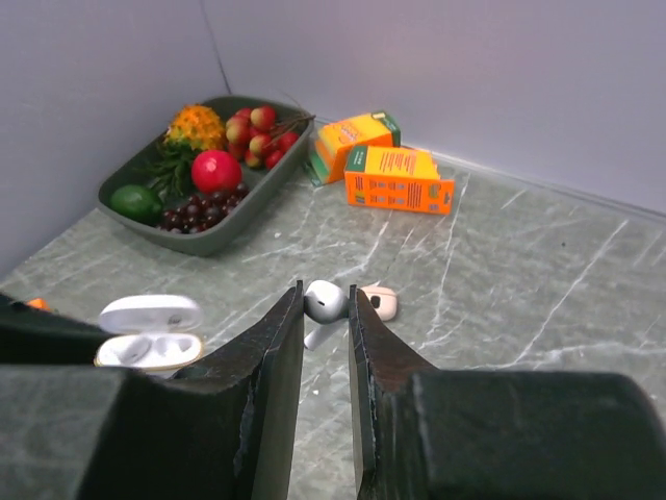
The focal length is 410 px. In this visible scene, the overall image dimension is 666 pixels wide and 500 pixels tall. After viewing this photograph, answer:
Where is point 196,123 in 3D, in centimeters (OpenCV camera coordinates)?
(-24.5, -21.0, 69.1)

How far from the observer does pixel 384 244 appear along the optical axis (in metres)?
0.607

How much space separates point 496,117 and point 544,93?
0.260ft

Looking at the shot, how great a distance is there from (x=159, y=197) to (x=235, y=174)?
12.5 centimetres

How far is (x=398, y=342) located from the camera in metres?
0.094

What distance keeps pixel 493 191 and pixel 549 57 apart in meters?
0.204

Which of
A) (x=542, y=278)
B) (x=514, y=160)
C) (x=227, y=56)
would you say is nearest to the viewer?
(x=542, y=278)

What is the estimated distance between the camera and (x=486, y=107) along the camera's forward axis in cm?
64.7

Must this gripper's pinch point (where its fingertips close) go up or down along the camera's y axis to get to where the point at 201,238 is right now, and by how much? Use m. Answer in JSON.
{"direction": "up", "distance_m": 0.032}

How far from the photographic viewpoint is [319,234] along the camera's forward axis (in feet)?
2.063

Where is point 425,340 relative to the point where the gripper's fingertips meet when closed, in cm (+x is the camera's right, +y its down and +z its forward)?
(10.9, 9.5, 35.4)

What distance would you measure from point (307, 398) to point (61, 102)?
59.1cm

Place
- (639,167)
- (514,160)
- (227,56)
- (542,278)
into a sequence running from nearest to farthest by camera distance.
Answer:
1. (542,278)
2. (639,167)
3. (514,160)
4. (227,56)

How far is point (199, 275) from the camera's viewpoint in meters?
0.593

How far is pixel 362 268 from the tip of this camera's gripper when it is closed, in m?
0.434

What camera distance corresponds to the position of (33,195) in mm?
646

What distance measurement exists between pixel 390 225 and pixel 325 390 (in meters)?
0.272

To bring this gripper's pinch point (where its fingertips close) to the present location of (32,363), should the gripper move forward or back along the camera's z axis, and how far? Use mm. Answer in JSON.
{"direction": "forward", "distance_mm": 75}

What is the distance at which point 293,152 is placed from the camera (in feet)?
2.215

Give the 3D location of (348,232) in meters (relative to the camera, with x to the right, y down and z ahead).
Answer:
(0.011, -0.023, 0.626)

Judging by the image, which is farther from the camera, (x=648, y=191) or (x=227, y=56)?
(x=227, y=56)

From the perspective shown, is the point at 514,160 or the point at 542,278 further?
the point at 514,160

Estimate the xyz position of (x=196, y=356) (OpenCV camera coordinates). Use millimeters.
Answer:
(-80, 60, 225)

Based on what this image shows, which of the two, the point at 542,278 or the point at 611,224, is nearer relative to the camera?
the point at 542,278

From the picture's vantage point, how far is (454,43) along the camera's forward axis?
0.605 metres

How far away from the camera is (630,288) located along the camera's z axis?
52.9 centimetres

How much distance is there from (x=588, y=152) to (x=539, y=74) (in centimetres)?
14.3
